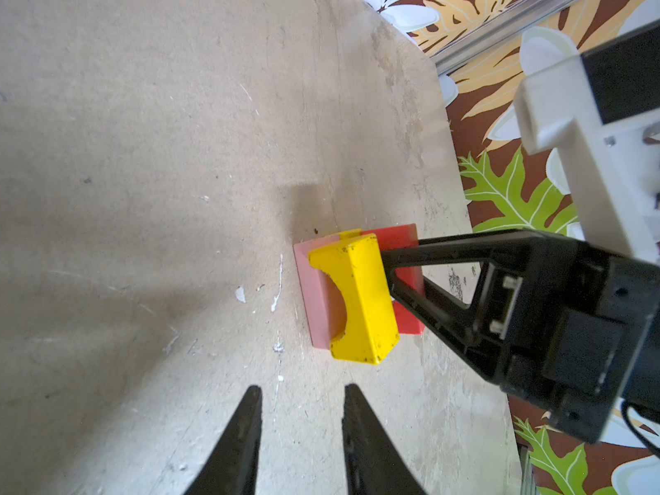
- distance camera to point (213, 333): 120 millimetres
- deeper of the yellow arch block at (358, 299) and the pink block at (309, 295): the pink block
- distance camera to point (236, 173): 142 millimetres
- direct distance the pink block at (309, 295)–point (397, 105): 263 millimetres
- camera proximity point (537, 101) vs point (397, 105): point (537, 101)
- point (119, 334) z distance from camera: 93 millimetres
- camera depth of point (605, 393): 109 millimetres
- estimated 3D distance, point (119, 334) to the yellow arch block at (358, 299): 100 millimetres
